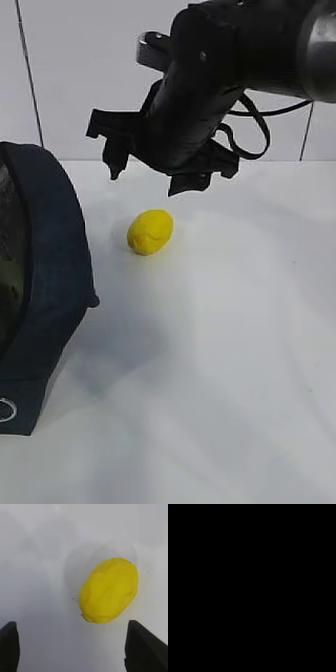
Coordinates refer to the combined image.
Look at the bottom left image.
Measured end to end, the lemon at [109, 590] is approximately 6.9 cm.
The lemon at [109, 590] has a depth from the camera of 19.6 cm.
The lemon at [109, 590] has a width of 4.7 cm.
